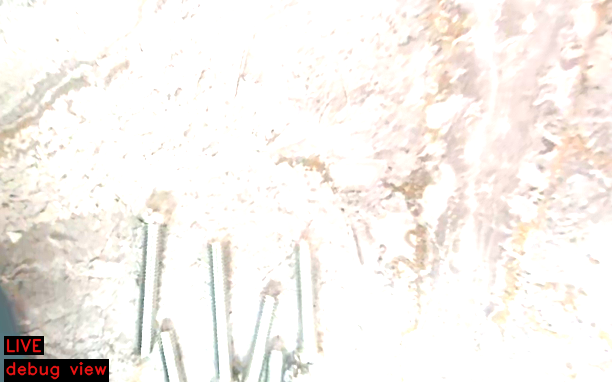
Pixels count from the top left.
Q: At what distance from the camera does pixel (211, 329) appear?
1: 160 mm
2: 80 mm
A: 1
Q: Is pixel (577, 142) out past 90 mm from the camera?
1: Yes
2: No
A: 1
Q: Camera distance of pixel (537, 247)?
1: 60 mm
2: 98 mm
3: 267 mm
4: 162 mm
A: 4
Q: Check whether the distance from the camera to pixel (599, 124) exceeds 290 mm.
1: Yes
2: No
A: 2
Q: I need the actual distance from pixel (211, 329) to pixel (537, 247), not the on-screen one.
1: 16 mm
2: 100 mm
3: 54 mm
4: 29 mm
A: 2
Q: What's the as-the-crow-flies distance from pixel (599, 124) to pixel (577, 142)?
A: 7 mm.
